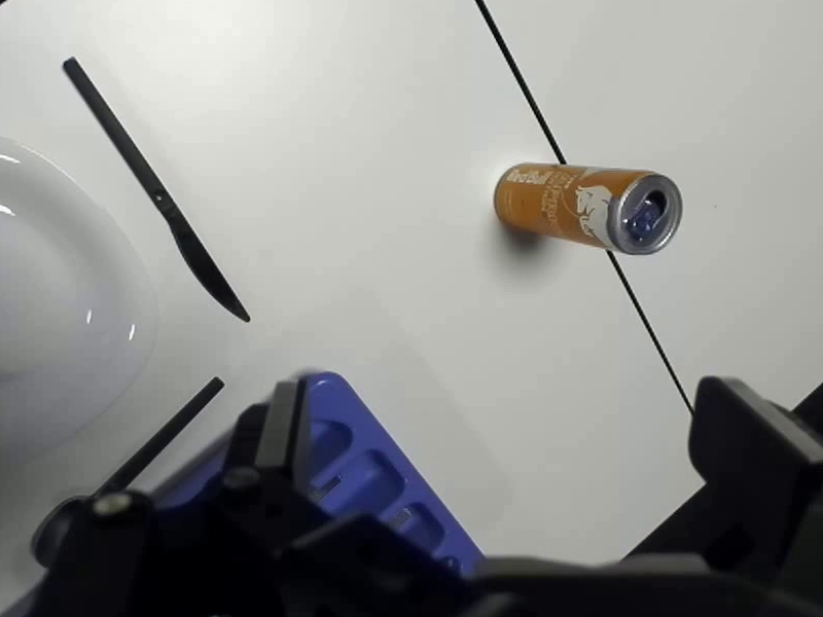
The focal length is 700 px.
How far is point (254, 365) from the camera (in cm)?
56.4
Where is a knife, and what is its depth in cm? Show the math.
Pixel: (195, 255)
Edge pixels: (67, 60), (235, 315)
Size in pixels = sqrt((235 - 67)**2 + (315 - 60)**2) = 305 px
Real size ~ 21.0 cm
Distance = focal length * real size / size in pixels = 700 * 21.0 / 305 = 48.2 cm
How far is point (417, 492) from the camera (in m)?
0.59
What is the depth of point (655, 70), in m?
0.62
